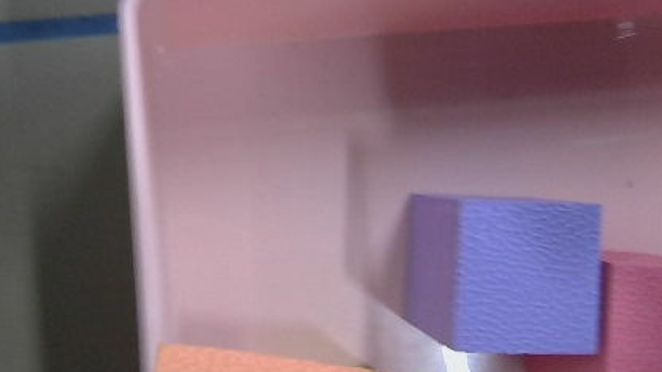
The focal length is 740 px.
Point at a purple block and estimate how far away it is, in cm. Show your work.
Pixel: (502, 271)
Edge pixels: (407, 272), (600, 279)
Size in the image = sqrt((600 - 407)^2 + (279 - 272)^2) = 193 px
Real size ≈ 8.2 cm
Depth = focal length * real size / size in the image = 740 * 8.2 / 193 = 31.4 cm
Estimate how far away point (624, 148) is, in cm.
37.3
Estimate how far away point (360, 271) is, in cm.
35.4
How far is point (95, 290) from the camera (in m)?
0.340
